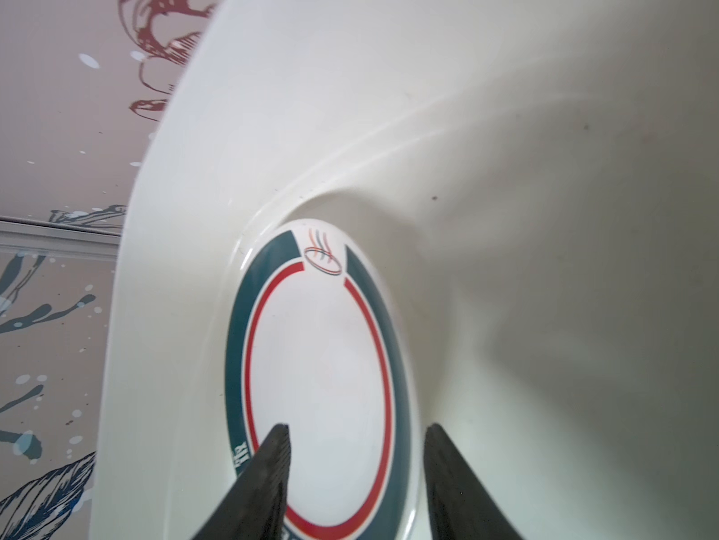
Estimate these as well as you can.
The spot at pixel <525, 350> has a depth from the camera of 4.1 inches.
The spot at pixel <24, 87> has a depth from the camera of 9.0 inches.
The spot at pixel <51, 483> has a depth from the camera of 18.3 inches.
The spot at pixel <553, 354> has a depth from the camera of 3.8 inches.
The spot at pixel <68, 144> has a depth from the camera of 11.7 inches.
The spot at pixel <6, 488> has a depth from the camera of 17.1 inches.
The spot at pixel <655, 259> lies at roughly 3.3 inches from the camera.
